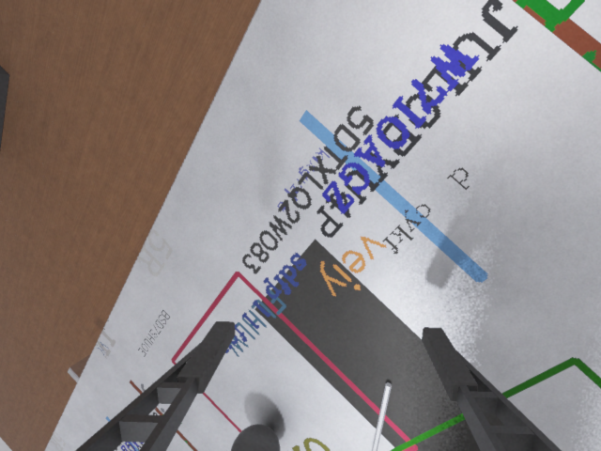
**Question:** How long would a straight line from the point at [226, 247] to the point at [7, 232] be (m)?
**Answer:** 2.48 m.

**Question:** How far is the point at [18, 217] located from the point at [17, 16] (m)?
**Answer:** 1.05 m.

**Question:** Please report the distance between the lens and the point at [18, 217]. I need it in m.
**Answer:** 1.91 m.

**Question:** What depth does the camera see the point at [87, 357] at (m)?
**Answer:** 1.62 m.

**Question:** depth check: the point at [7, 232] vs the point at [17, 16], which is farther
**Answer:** The point at [7, 232].

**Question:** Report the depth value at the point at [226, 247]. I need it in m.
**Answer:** 0.19 m.

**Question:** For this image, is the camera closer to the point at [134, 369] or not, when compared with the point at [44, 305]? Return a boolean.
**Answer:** True

